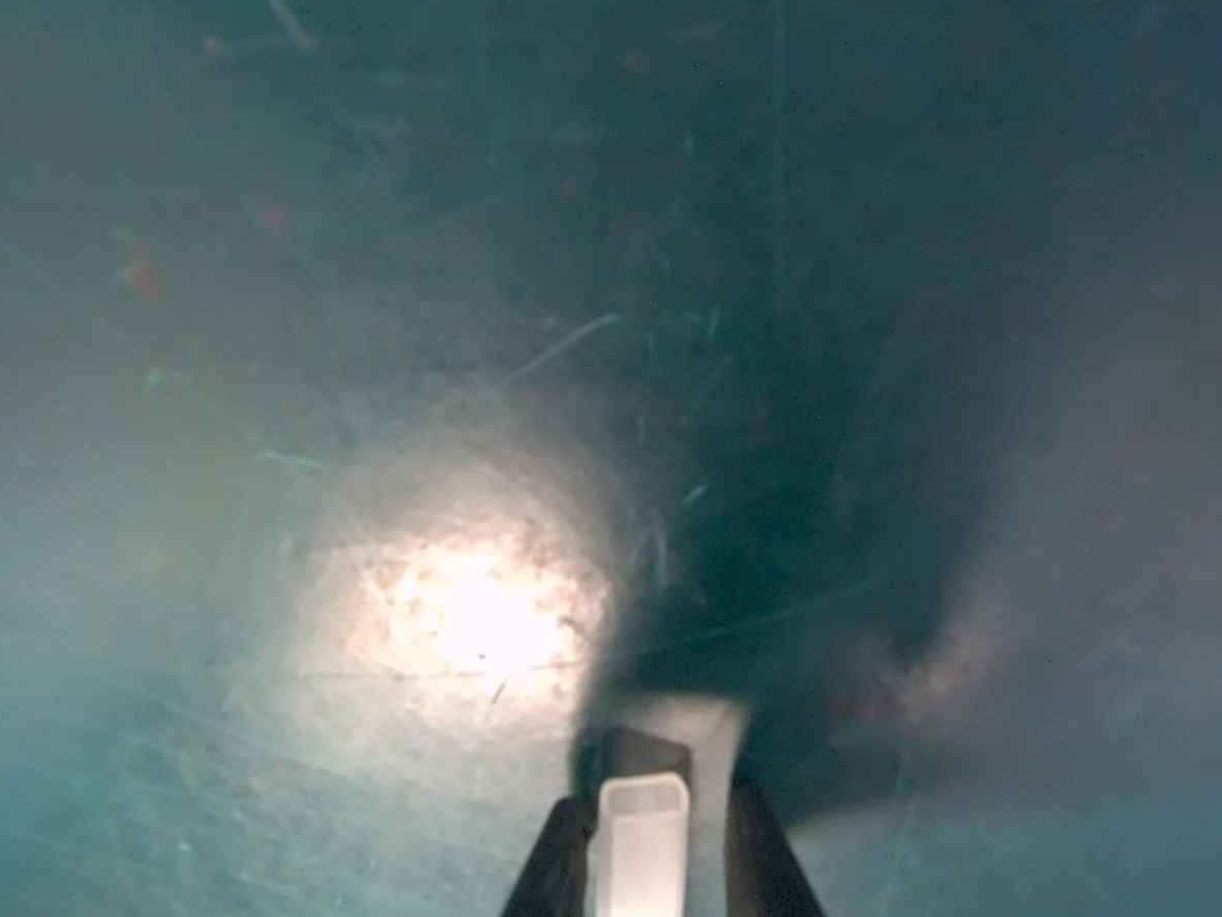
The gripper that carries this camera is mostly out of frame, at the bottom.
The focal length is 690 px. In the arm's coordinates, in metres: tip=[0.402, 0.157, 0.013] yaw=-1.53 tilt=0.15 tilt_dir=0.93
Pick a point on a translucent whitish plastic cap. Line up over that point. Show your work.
Translucent whitish plastic cap: pixel (645, 804)
Going straight down, the gripper lands at: (646, 848)
Offset right in the image ~ 0.000 m
Offset up in the image ~ 0.010 m
Image right, in the arm's axes = (cos(yaw), sin(yaw)) = (cos(-1.53), sin(-1.53)) = (0.041, -0.999)
Image up, in the arm's axes = (-sin(yaw), cos(yaw)) = (0.999, 0.041)
Move = offset right * image right + offset up * image up = 0.000 * (0.041, -0.999) + 0.010 * (0.999, 0.041) = (0.010, 0.000) m
Target = tip + move = (0.402, 0.157) + (0.010, 0.000) = (0.412, 0.157) m
Distance to move = sqrt(0.010**2 + 0.000**2) = 0.010 m
Lined up to begin with (within 0.02 m)? 0.010 < 0.02, so yes
